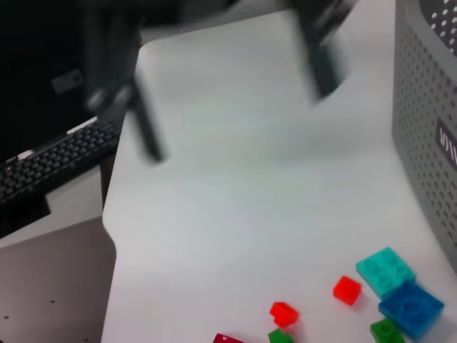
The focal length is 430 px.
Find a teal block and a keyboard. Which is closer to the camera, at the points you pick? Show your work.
Teal block: pixel (385, 267), depth ≈ 32.7 cm
Keyboard: pixel (57, 163), depth ≈ 86.6 cm
Comparison: 32.7 < 86.6
Closer to the camera: teal block
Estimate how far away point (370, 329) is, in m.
0.304
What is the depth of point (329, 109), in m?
0.500
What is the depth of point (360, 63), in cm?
55.2
